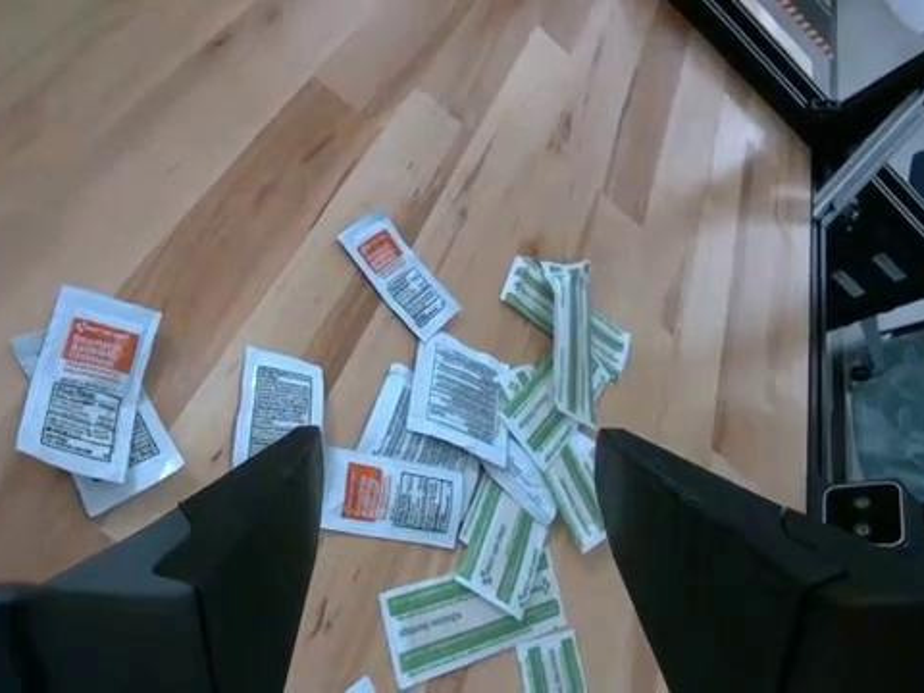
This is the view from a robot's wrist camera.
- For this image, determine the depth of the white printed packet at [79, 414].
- About 0.201m.
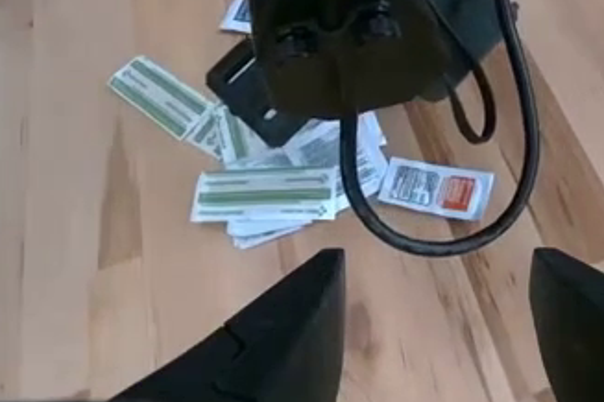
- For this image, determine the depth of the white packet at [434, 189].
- About 0.348m.
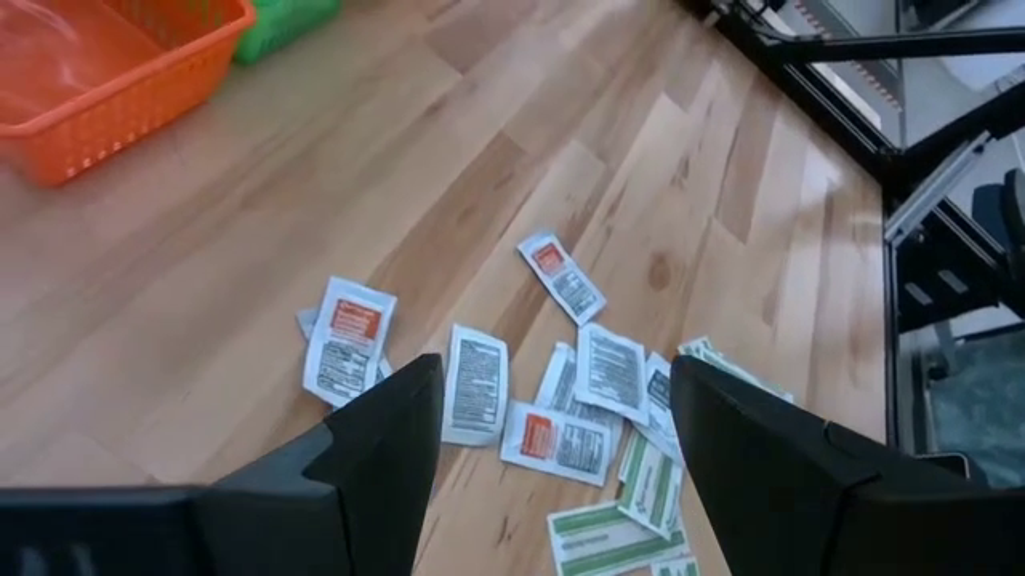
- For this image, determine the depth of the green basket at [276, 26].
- About 0.271m.
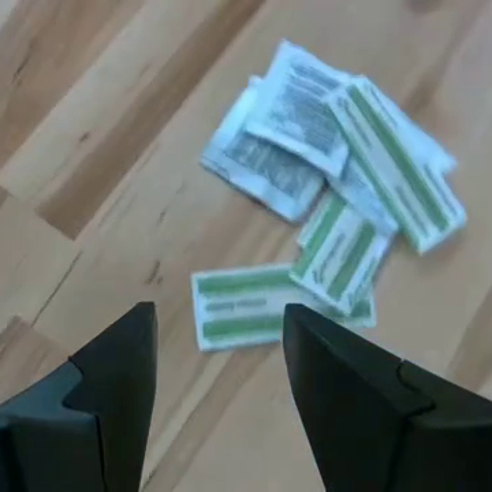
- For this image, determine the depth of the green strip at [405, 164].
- About 0.219m.
